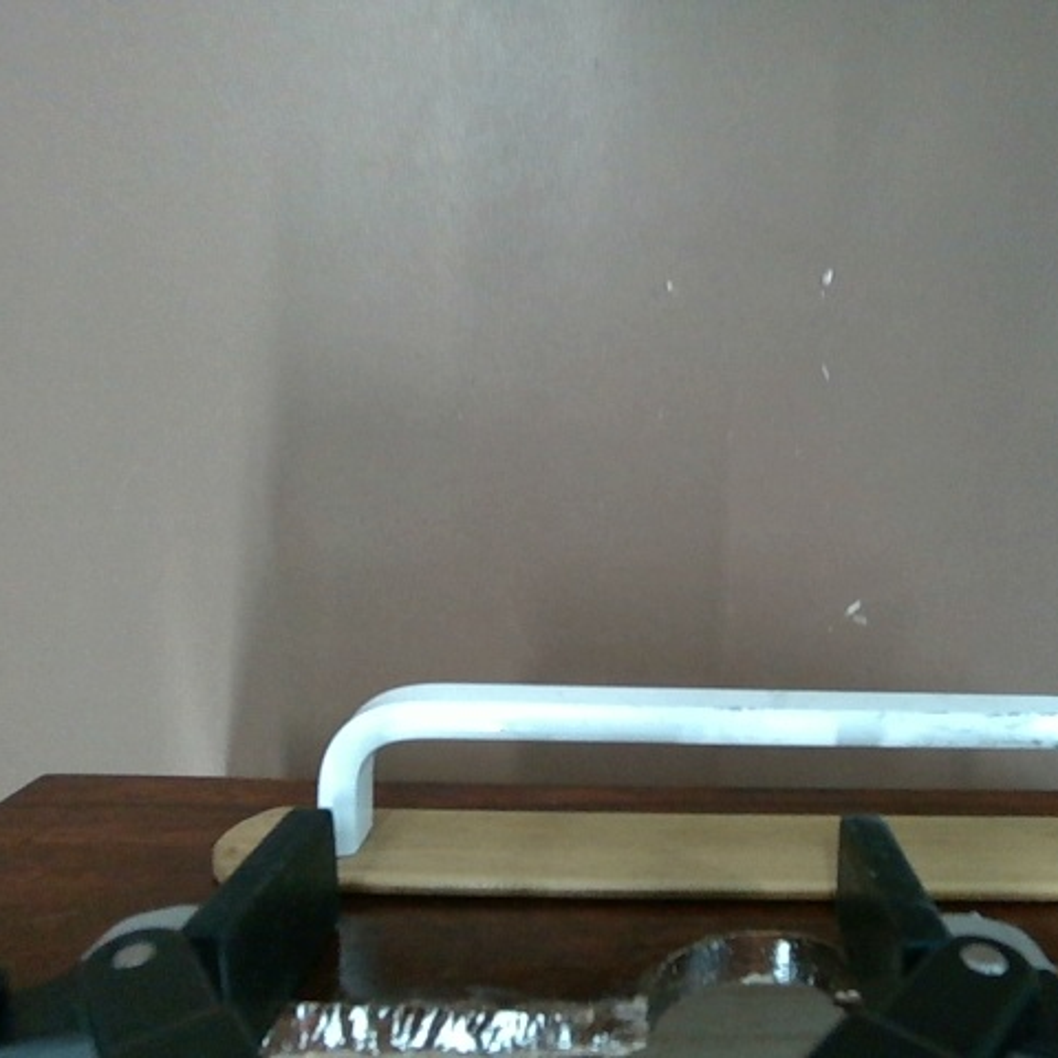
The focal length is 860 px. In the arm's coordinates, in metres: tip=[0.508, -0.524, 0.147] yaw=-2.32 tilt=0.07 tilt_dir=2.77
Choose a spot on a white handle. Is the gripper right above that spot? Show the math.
White handle: at (428, 710)
Spot straight below the gripper: (585, 861)
Gap right in the picture ~ -0.029 m
Gap up in the picture ~ 0.029 m
Picture right, in the arm's axes = (cos(yaw), sin(yaw)) = (cos(-2.32), sin(-2.32)) = (-0.681, -0.732)
Picture up, in the arm's axes = (-sin(yaw), cos(yaw)) = (0.732, -0.681)
Move = gap right * picture right + gap up * picture up = -0.029 * (-0.681, -0.732) + 0.029 * (0.732, -0.681) = (0.041, 0.001) m
New position = tip + move = (0.508, -0.524) + (0.041, 0.001) = (0.549, -0.523) m
Length of the move = sqrt(0.041**2 + 0.001**2) = 0.041 m
Lined up (within 0.02 m)? 0.041 >= 0.02, so no
